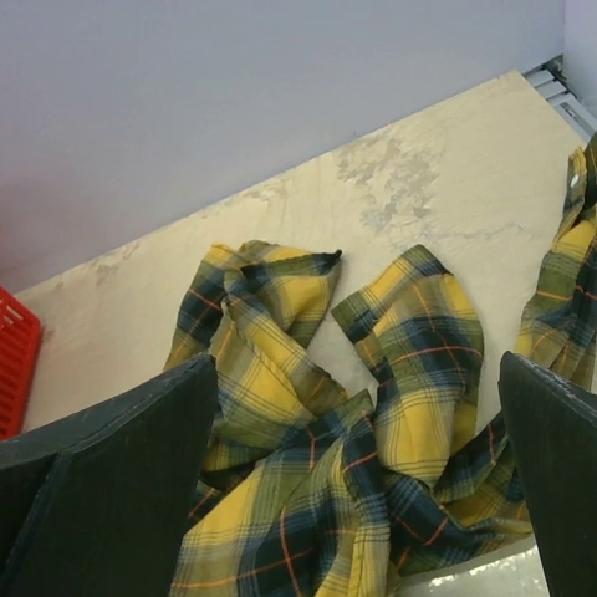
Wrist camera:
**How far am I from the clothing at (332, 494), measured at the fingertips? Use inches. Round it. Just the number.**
7

